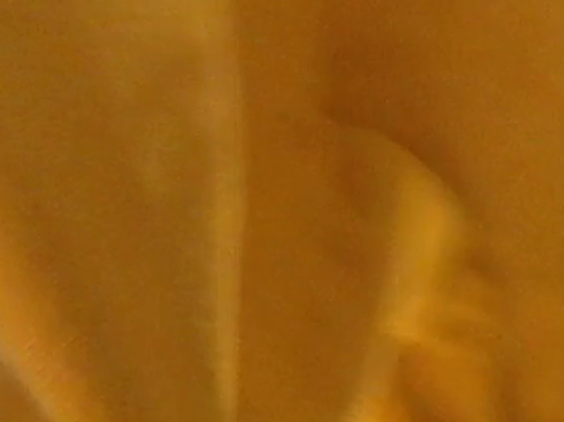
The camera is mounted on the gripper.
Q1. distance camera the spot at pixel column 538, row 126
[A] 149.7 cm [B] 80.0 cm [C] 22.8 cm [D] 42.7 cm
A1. C

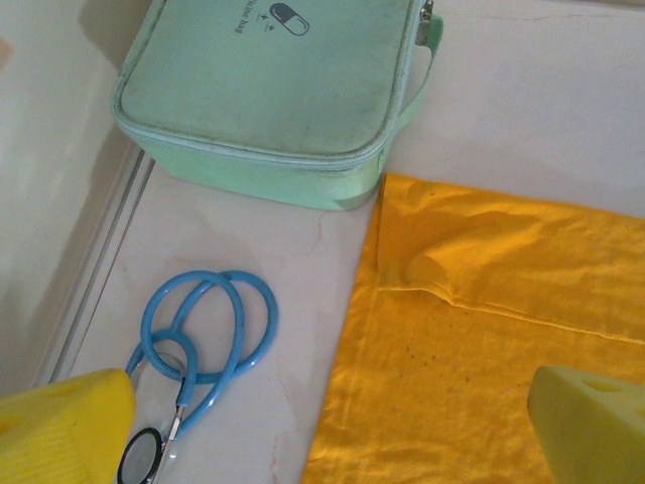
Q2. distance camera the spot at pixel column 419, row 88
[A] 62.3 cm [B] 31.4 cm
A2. B

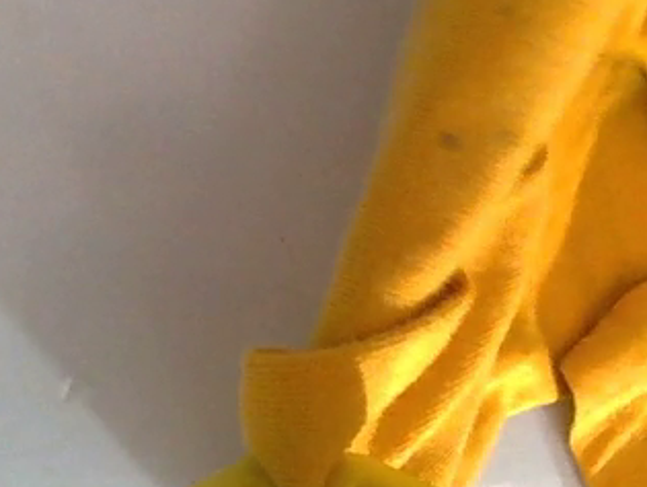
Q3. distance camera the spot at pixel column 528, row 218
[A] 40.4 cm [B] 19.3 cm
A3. B

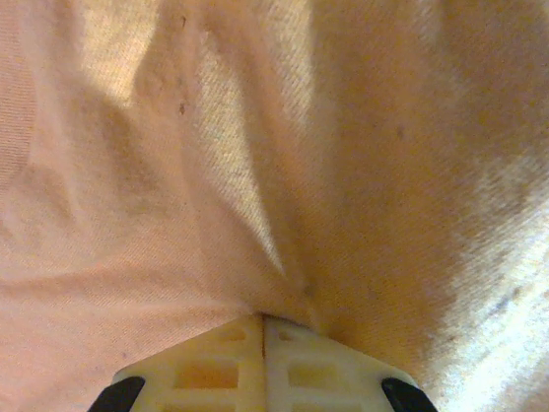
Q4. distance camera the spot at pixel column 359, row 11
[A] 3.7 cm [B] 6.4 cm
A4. B

